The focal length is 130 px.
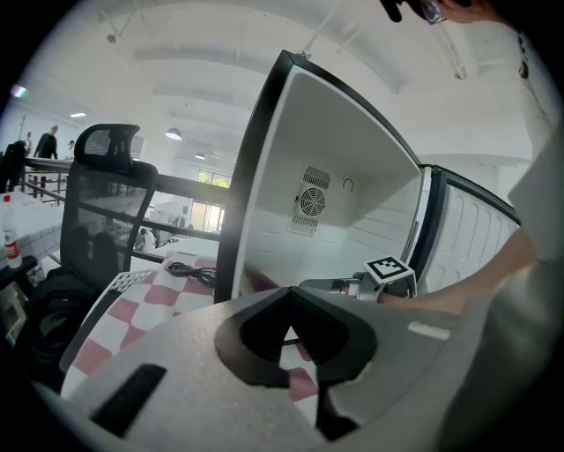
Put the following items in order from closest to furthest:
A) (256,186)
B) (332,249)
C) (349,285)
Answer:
(256,186) < (349,285) < (332,249)

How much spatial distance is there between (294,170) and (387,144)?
235 mm

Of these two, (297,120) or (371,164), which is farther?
(371,164)

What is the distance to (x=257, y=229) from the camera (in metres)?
0.36

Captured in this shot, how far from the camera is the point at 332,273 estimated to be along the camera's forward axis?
488 mm

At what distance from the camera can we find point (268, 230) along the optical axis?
0.38m

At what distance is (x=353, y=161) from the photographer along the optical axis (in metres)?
0.32

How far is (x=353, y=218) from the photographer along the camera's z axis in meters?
0.45

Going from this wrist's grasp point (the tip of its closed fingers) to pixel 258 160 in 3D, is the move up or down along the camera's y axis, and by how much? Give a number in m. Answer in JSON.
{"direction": "up", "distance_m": 0.120}

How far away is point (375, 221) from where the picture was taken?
0.37 m

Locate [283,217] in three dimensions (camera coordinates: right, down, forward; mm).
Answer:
(-4, -21, 380)

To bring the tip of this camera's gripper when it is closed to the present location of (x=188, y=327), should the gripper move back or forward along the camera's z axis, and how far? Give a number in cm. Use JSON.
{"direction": "back", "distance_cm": 6.0}

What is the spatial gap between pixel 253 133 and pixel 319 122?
160mm

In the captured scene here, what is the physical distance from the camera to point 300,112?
0.19 meters

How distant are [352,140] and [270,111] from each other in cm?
20.0

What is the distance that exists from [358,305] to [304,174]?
0.36m

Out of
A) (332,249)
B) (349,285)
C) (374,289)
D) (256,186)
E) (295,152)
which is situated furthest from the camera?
(332,249)

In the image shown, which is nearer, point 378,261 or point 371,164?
point 378,261

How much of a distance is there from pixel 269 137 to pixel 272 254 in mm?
327

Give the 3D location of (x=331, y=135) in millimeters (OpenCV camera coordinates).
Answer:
(97, -184, 236)

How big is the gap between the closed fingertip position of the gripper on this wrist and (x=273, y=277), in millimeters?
326

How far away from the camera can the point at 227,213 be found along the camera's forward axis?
0.433 ft

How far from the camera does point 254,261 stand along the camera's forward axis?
380 mm

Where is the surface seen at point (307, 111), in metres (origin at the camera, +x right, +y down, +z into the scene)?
(0.039, -0.192, 0.184)

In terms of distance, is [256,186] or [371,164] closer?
[256,186]

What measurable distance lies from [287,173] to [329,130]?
0.16m

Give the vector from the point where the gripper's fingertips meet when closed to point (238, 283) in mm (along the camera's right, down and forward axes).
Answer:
(-66, 20, 43)
